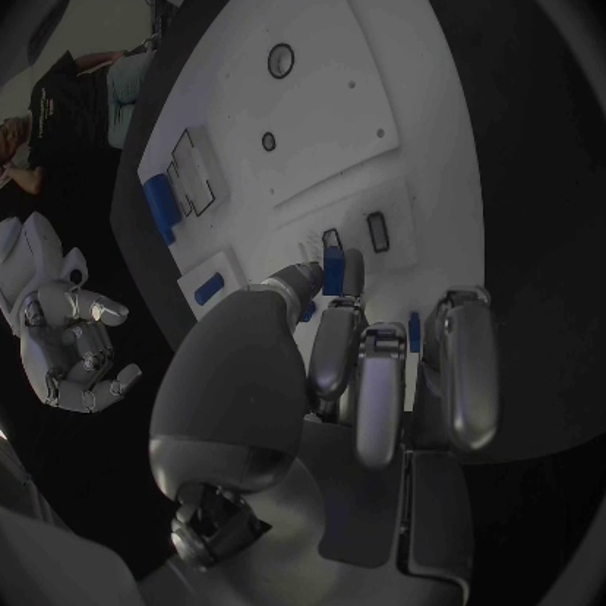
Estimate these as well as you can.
Looking at this photo, what's the depth of pixel (x=423, y=164)? Tell me briefly. Somewhere near 0.104 m.
I'd like to know which is nearer the camera: pixel (x=432, y=136) or pixel (x=434, y=242). Tell me briefly. Pixel (x=432, y=136) sits closer.
What is the depth value of pixel (x=212, y=283)? Tell me briefly. It's roughly 0.215 m from the lens.
Work out how far pixel (x=350, y=114) is from the camera's viewpoint. Tell me briefly. Estimated at 0.103 m.
In this picture, how far from the camera is pixel (x=416, y=185)? Tell me briefly. Roughly 0.112 m from the viewpoint.
